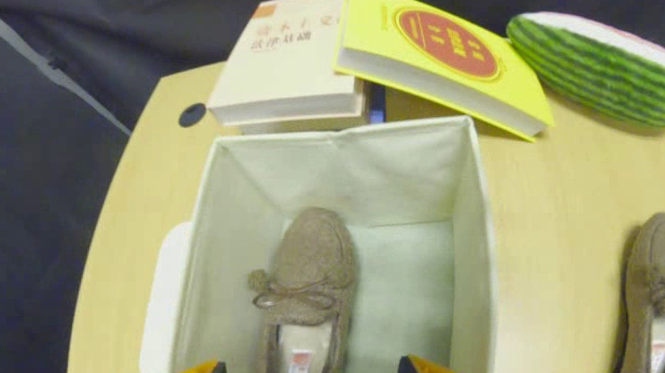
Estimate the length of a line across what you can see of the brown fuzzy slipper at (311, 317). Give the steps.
Real size ~ 7.9 cm
Edge pixels: (264, 311), (349, 322)
Size in pixels = sqrt((349 - 264)**2 + (322 - 311)**2) = 86 px
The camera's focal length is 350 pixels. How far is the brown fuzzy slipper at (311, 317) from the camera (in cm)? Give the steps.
Distance from the camera = focal length * real size / size in pixels = 350 * 7.9 / 86 = 32.2 cm
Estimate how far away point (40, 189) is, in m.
0.69
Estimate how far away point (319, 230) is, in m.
0.34
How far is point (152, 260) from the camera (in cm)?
45.1
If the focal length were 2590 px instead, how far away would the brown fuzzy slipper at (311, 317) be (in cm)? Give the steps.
Distance from the camera = focal length * real size / size in pixels = 2590 * 7.9 / 86 = 237.9 cm
